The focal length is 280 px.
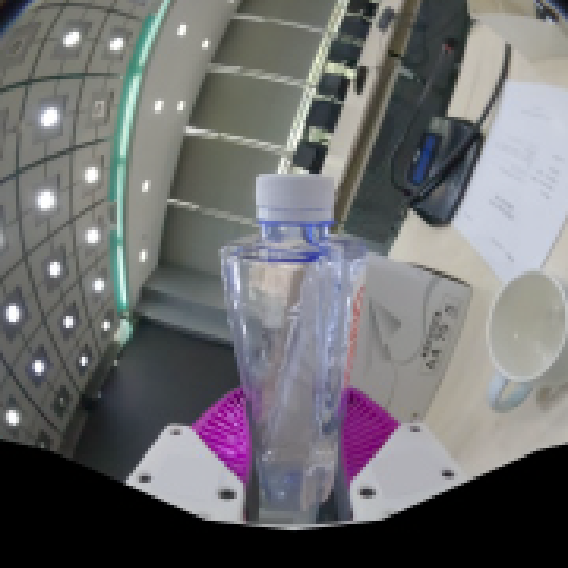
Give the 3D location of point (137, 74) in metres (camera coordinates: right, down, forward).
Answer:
(-1.728, -2.388, 2.070)

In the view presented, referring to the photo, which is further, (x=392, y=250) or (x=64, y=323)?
(x=64, y=323)

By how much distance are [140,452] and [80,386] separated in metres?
1.203

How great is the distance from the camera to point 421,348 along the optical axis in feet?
1.022

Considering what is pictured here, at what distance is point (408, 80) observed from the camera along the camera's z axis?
1.276m

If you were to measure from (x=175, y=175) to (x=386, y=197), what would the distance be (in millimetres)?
4368

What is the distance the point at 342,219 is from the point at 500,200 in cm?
141.5

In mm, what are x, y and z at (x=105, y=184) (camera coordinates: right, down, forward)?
(-2088, -1137, 2547)

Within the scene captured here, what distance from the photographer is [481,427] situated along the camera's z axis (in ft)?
0.725

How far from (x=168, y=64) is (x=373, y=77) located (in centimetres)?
301.9

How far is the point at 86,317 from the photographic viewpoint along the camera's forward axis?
2839 mm

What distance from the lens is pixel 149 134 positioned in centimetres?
304.0

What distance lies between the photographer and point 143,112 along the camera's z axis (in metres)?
2.600

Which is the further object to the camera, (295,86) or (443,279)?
(295,86)

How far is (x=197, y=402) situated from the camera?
138.83 inches

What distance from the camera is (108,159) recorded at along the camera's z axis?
2.403 metres

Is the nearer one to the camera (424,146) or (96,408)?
(424,146)
